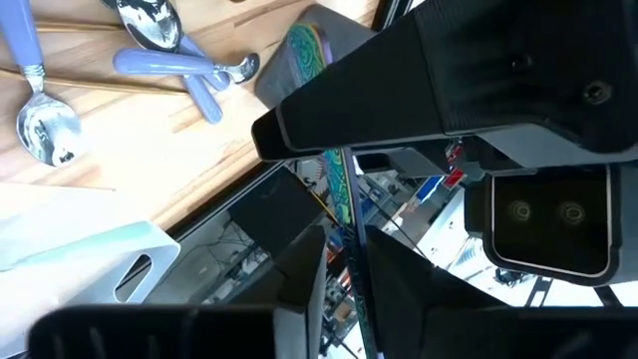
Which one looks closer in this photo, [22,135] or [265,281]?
[265,281]

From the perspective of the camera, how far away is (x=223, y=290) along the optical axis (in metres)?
2.706

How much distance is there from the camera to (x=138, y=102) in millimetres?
260

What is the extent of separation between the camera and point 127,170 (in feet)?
0.983

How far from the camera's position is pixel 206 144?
37.1 cm

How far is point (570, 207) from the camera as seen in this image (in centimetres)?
11.8

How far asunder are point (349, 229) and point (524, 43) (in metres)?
0.064

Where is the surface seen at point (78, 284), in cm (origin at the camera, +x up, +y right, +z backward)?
(-11.6, -26.8, -35.7)

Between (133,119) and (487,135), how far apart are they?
274 millimetres

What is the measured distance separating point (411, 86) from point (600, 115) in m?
0.044

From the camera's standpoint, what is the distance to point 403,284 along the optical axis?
0.074 metres

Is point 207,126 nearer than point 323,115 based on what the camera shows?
No

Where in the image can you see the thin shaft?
(350,248)

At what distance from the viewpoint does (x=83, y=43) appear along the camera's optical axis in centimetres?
20.0

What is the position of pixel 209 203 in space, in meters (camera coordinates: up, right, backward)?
(-0.033, -0.153, -0.456)

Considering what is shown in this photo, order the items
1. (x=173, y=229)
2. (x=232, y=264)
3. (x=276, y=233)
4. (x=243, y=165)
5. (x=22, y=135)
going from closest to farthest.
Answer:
(x=22, y=135) → (x=173, y=229) → (x=243, y=165) → (x=276, y=233) → (x=232, y=264)

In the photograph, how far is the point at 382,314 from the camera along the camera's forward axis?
9.1 centimetres

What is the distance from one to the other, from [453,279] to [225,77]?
29.5 cm
